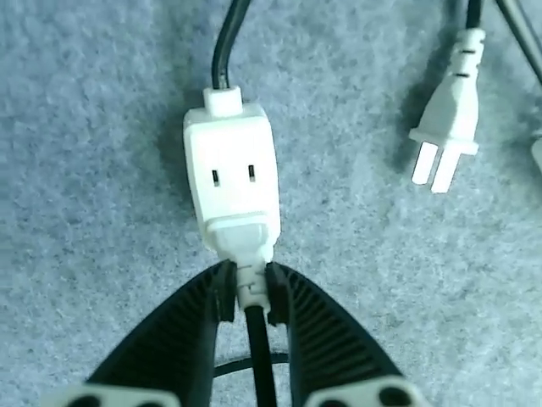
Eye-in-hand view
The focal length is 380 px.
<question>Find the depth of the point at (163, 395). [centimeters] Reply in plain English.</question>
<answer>From where the picture was taken, the point at (163, 395) is about 7.5 centimeters away.</answer>
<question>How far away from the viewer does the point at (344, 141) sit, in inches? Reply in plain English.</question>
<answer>Seen from the camera, the point at (344, 141) lies at a depth of 7.2 inches.</answer>
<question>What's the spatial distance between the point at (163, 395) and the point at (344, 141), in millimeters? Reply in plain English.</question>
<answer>As the crow flies, the point at (163, 395) to the point at (344, 141) is 138 millimeters.</answer>
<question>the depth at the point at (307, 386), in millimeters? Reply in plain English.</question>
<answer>Measured from the camera, the point at (307, 386) is 80 millimeters away.</answer>
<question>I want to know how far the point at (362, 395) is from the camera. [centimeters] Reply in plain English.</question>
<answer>The point at (362, 395) is at a depth of 7.6 centimeters.</answer>
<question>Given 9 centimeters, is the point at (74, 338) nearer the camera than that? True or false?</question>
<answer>false</answer>
